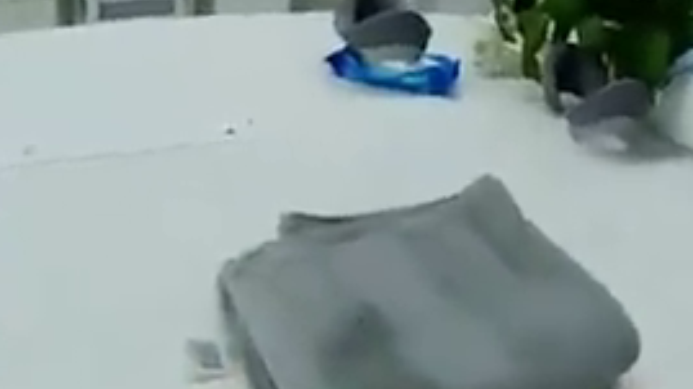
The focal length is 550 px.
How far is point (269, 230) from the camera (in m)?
0.389
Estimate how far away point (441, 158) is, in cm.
51.5
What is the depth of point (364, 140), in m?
0.545
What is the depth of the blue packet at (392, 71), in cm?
73.0
